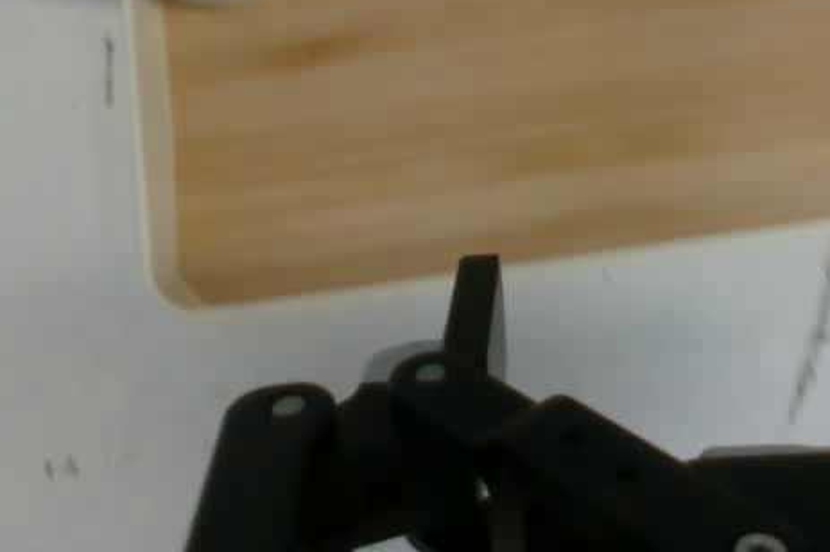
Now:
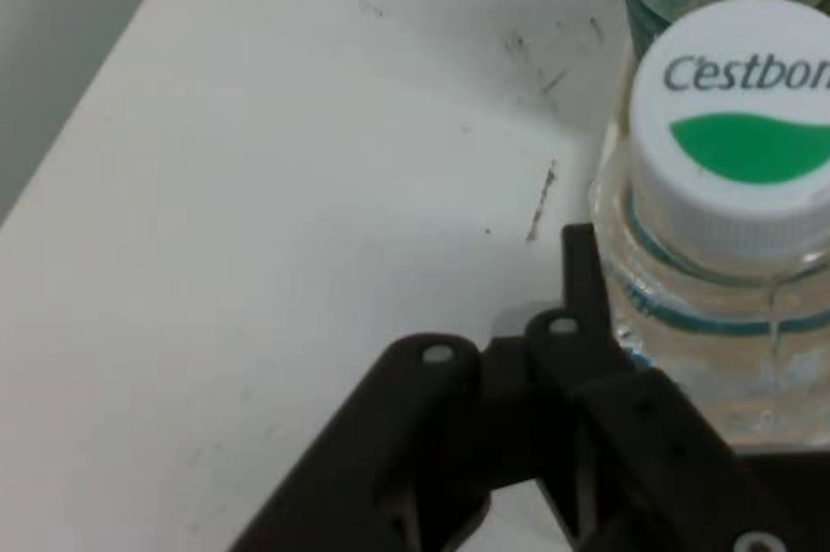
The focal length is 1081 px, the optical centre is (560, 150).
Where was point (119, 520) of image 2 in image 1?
out of view
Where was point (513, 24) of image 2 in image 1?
out of view
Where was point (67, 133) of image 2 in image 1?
out of view
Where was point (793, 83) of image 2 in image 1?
out of view
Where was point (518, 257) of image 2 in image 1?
[104, 119]
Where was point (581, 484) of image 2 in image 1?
on the gripper
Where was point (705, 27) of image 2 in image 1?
out of view
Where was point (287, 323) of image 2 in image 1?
out of view
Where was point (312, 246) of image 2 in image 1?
out of view
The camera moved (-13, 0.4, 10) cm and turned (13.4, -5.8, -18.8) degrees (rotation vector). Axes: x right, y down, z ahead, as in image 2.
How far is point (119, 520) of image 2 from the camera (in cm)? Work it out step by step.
In image 1: out of view, so can't triangulate
Depth by eye ≈ 34.1 cm
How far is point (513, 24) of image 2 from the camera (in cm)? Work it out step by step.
In image 1: out of view, so can't triangulate
Depth by eye ≈ 39.6 cm
